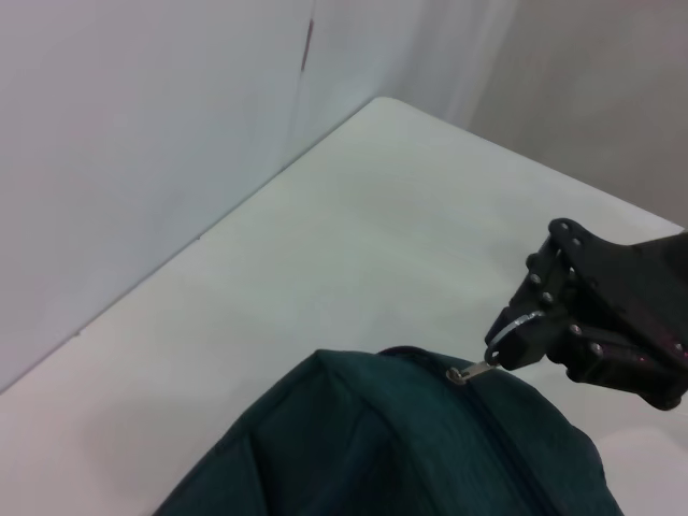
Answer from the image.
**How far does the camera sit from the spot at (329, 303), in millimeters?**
516 millimeters

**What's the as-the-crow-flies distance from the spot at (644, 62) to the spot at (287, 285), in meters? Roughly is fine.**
1.19 meters

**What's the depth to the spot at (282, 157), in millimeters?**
613 millimeters

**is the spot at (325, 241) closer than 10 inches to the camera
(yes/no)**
No

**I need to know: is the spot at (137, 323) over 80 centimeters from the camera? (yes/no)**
No

